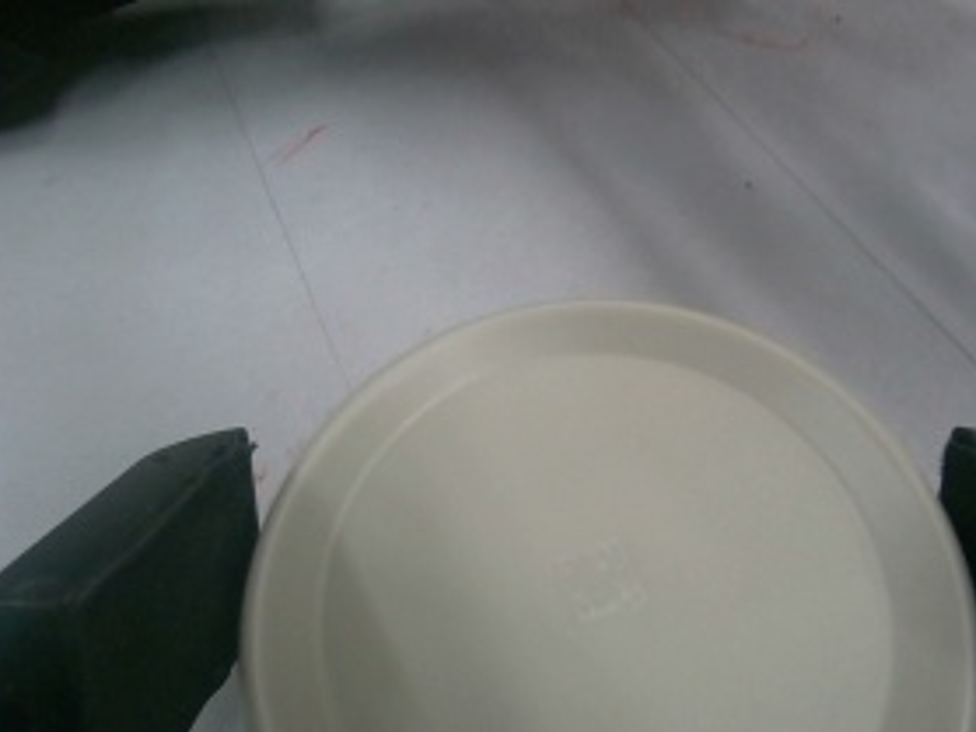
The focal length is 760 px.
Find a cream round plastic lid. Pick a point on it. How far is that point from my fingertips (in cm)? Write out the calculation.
Where the fingertips would meet: at (583, 464), depth ≈ 11.2 cm
Cream round plastic lid: at (613, 579), depth ≈ 7.7 cm
Ahead = object depth - fingertip depth = 7.7 - 11.2 = -3.5 cm
Right of the fingertips ≈ 0.0 cm
Down from the fingertips ≈ 1.0 cm
Distance = √(ahead² + right² + down²) = √((-3.5)² + 0.0² + 1.0²) = 3.6 cm
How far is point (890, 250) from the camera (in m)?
0.134
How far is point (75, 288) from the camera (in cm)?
14.1
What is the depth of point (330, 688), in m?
0.077
